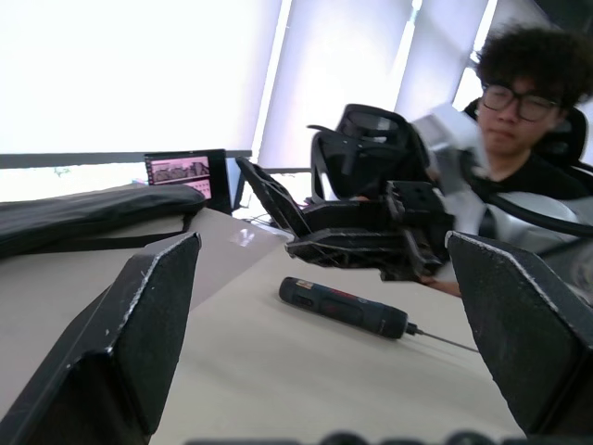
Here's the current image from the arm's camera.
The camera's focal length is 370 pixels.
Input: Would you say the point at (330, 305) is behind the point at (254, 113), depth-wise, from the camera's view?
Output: No.
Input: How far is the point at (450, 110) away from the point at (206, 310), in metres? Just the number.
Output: 0.346
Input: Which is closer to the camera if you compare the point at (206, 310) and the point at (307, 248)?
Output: point at (307, 248)
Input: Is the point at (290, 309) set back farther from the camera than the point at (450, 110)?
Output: Yes.
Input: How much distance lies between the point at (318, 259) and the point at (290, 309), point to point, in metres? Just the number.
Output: 0.275
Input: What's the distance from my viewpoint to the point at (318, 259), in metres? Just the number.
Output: 0.230
